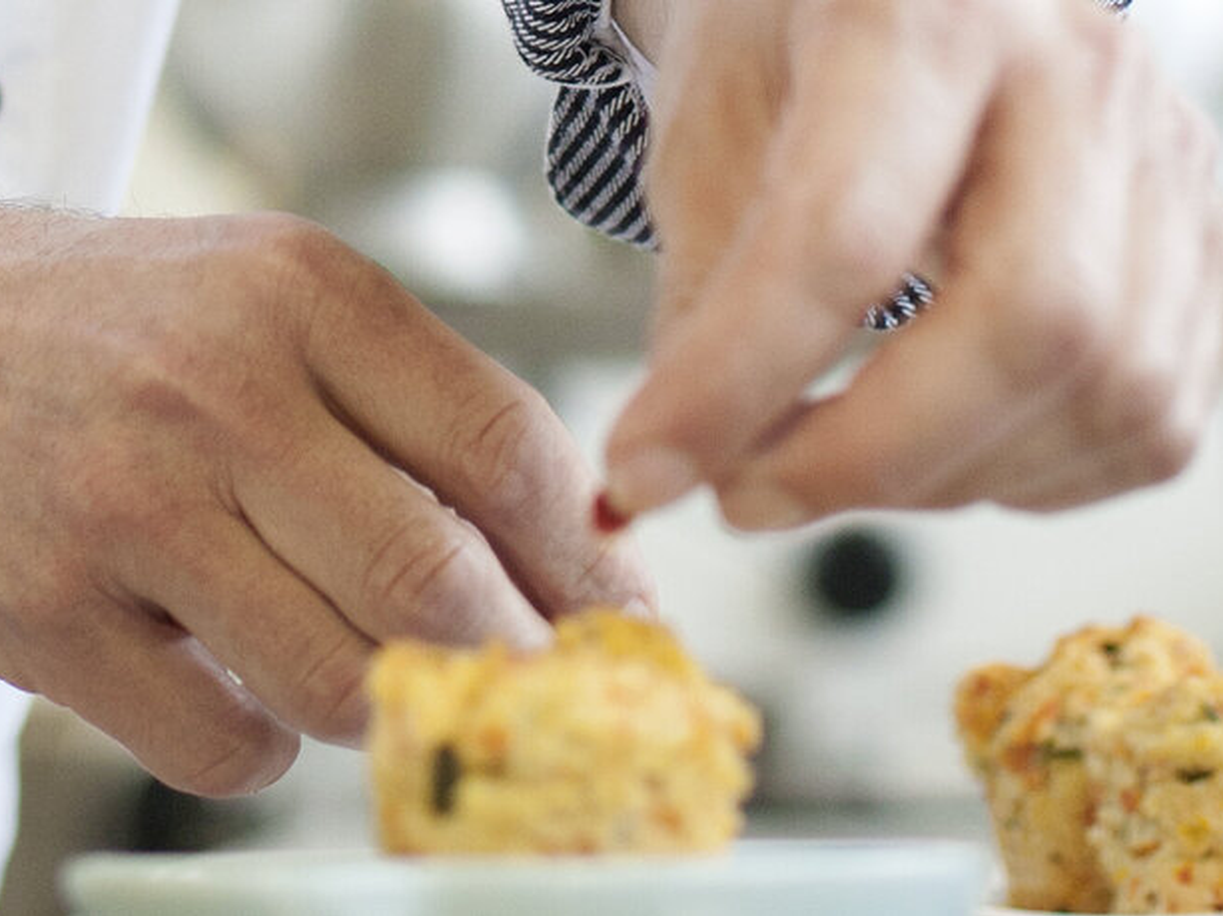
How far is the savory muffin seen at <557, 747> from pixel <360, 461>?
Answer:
0.206 m
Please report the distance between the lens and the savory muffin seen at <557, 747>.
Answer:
0.520 m
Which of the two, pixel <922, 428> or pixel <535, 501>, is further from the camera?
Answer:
pixel <535, 501>
